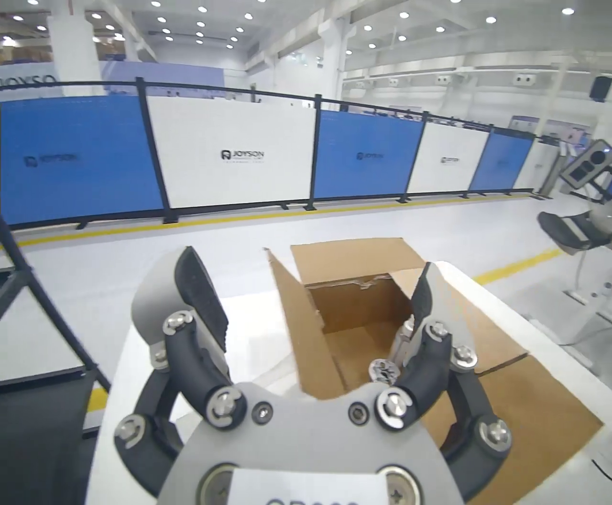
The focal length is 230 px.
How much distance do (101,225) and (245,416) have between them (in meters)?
2.842

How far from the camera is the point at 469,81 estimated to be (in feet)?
18.410

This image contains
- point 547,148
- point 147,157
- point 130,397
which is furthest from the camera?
point 547,148

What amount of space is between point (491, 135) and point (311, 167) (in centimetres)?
277.0

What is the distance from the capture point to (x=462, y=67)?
18.508 ft

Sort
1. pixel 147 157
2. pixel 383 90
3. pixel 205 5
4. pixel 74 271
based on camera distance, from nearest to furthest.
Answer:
1. pixel 74 271
2. pixel 147 157
3. pixel 205 5
4. pixel 383 90

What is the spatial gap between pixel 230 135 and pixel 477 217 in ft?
10.353

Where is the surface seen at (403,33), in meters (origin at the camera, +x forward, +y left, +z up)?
(5.791, -2.493, 5.973)

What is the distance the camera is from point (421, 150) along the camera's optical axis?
288.9 cm

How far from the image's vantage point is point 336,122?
7.716 ft

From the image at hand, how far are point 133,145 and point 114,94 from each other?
0.360 m

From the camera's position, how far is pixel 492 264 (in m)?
2.013

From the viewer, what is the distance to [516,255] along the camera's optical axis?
217.2 centimetres

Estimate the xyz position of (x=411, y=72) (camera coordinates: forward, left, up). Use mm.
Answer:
(5862, -2681, 4832)

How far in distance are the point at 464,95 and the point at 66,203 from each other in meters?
8.202

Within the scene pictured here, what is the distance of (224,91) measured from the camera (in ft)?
6.162

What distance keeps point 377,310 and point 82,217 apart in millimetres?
2635

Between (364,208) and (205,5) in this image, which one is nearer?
(364,208)

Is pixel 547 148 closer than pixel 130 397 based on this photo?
No

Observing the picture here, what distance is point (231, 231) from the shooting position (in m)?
2.175

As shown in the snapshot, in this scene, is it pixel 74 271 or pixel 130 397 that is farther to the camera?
pixel 74 271

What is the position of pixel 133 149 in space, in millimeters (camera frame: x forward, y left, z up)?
(1810, 1471, 854)

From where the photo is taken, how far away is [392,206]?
3.034 metres
